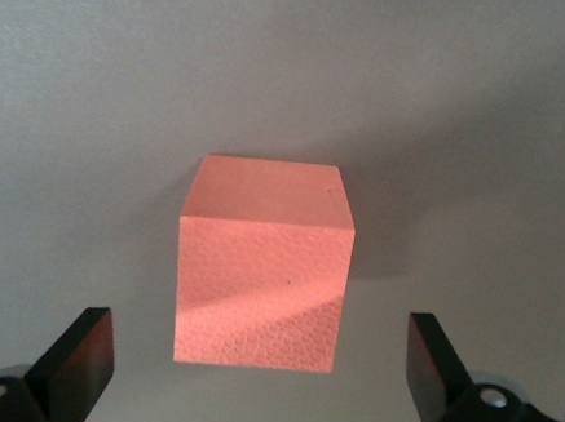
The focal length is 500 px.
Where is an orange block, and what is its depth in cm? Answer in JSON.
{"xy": [264, 265], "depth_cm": 17.2}
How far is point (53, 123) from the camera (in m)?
0.22
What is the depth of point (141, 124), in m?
0.22
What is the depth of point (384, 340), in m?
0.25
